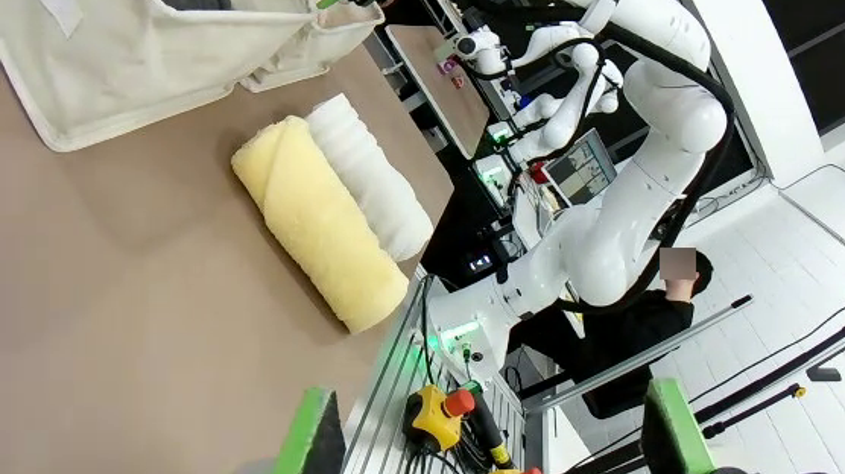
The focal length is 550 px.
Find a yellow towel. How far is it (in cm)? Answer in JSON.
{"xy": [315, 219], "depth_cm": 48.8}
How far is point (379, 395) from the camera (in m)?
0.788
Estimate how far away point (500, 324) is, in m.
1.059
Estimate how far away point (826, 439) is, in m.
2.270
